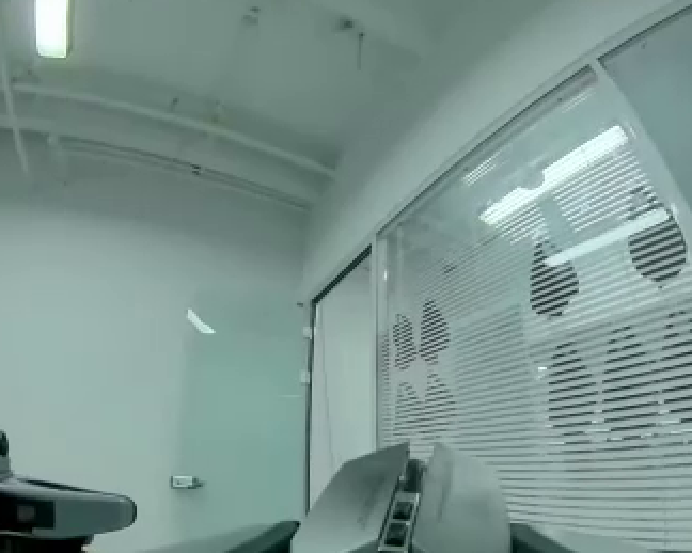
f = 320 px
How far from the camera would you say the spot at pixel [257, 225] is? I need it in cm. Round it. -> Approximately 268 centimeters
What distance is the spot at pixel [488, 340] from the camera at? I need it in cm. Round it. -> Approximately 93 centimeters
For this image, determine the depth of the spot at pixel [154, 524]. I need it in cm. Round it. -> Approximately 142 centimeters
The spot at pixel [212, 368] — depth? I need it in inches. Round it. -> Approximately 79 inches
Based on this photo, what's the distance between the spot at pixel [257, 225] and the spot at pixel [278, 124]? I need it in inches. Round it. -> Approximately 31 inches
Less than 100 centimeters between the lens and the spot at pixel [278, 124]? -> No
